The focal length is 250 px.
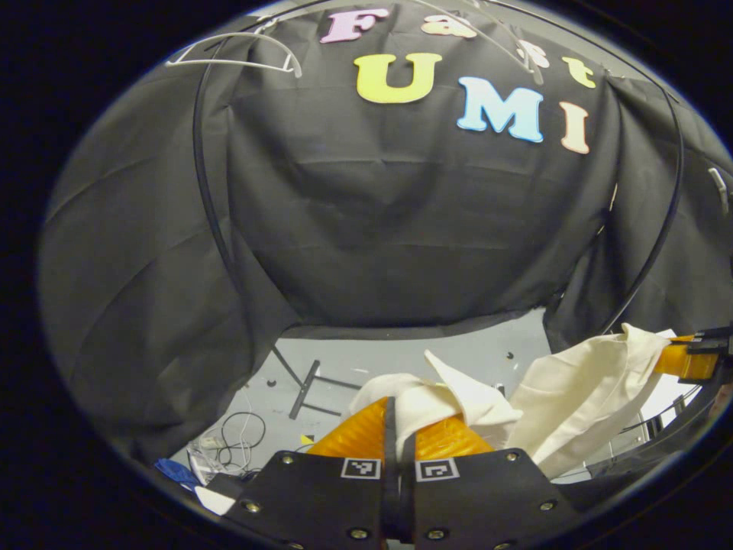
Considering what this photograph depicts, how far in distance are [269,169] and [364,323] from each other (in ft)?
2.670

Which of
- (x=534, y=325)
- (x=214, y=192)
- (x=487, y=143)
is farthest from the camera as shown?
(x=534, y=325)

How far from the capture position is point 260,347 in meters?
0.958

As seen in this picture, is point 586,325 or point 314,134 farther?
point 586,325

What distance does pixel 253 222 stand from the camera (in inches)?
31.17

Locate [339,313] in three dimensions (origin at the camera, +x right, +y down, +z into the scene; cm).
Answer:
(-12.1, 19.0, 105.1)

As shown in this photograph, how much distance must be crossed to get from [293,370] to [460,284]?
782 millimetres

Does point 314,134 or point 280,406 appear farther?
point 280,406

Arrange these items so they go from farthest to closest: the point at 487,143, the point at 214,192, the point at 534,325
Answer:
the point at 534,325
the point at 214,192
the point at 487,143

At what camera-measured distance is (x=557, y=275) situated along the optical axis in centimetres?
81.9

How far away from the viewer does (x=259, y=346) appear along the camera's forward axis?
956mm

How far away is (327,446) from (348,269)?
2.734 feet

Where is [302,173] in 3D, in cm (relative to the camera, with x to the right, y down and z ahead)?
(-20.8, -35.7, 68.2)

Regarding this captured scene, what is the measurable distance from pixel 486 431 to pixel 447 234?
2.523 ft

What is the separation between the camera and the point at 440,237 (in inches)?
31.64

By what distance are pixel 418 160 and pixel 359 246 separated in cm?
38.4

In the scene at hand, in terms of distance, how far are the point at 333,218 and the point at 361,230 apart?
10.4cm

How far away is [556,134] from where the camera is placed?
0.462 meters

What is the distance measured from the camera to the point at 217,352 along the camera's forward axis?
2.552 ft

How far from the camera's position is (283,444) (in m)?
0.617

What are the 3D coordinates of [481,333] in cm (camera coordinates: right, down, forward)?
(50.2, 29.7, 96.3)

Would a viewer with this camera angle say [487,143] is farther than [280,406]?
No

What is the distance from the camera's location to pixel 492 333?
95.9cm
